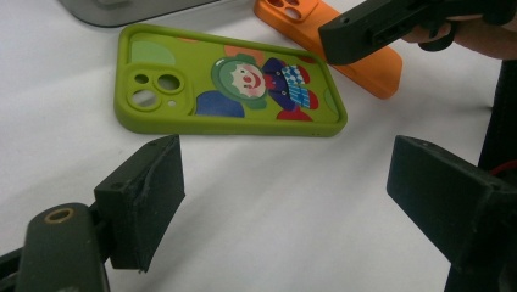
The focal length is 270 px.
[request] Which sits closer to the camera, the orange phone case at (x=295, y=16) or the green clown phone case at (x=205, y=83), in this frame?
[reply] The green clown phone case
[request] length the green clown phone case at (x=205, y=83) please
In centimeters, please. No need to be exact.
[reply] 15 centimetres
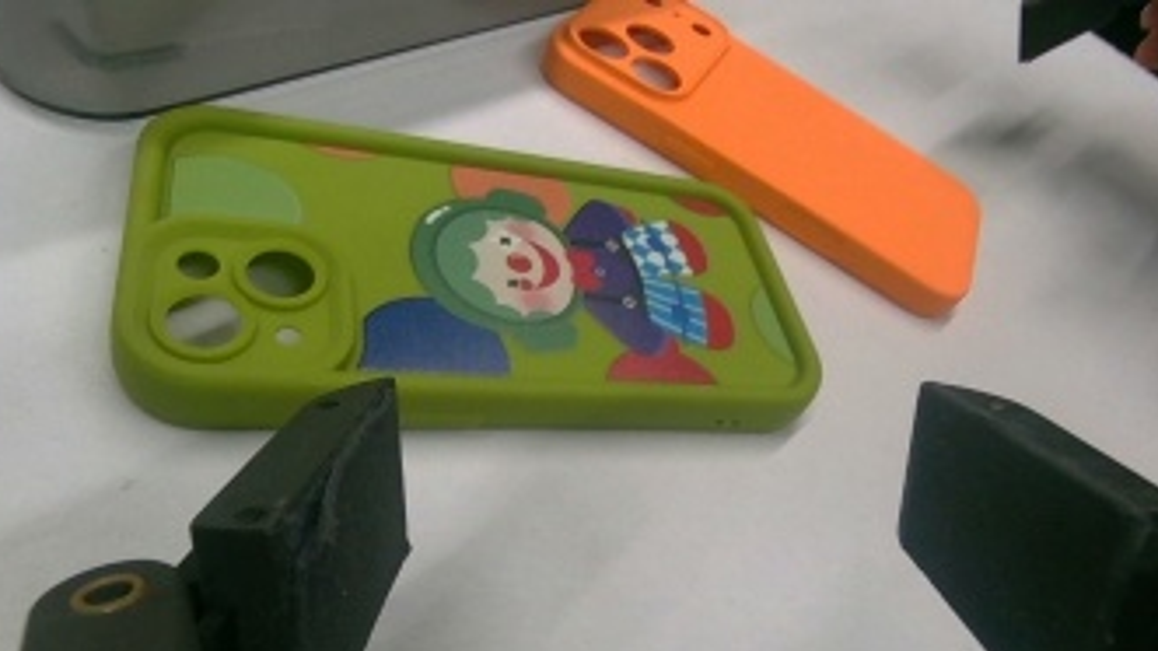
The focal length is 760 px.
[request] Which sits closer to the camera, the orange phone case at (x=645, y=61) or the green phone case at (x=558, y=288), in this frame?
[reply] The green phone case
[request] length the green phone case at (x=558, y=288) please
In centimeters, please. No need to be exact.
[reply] 15 centimetres
